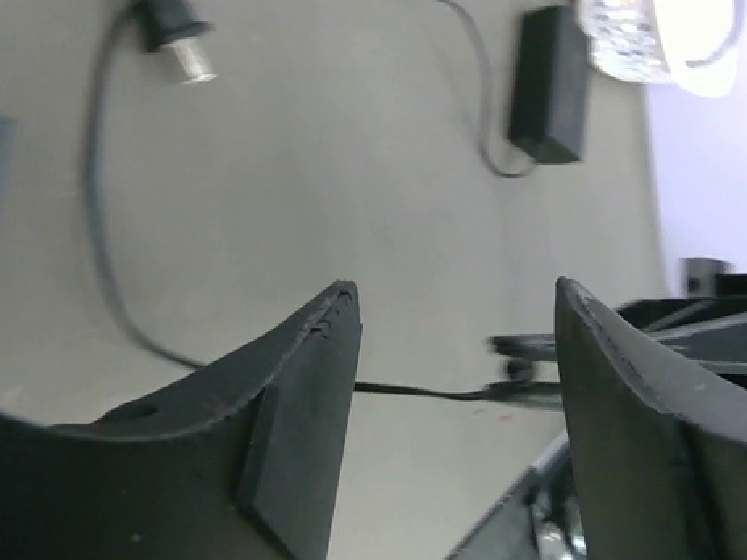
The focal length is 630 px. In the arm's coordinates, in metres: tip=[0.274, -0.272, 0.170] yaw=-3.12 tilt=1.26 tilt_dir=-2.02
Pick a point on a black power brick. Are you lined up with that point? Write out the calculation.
Black power brick: at (550, 84)
Where the gripper would land if it went straight down: (127, 298)
Error right in the image ~ 0.270 m
Error up in the image ~ 0.154 m
Image right, in the arm's axes = (cos(yaw), sin(yaw)) = (cos(-3.12), sin(-3.12)) = (-1.000, -0.022)
Image up, in the arm's axes = (-sin(yaw), cos(yaw)) = (0.022, -1.000)
Move = error right * image right + error up * image up = 0.270 * (-1.000, -0.022) + 0.154 * (0.022, -1.000) = (-0.267, -0.160) m
Goal = tip + move = (0.274, -0.272) + (-0.267, -0.160) = (0.007, -0.432) m
Length of the move = sqrt((-0.267)**2 + (-0.160)**2) = 0.311 m
Lined up (within 0.02 m)? 0.311 >= 0.02, so no
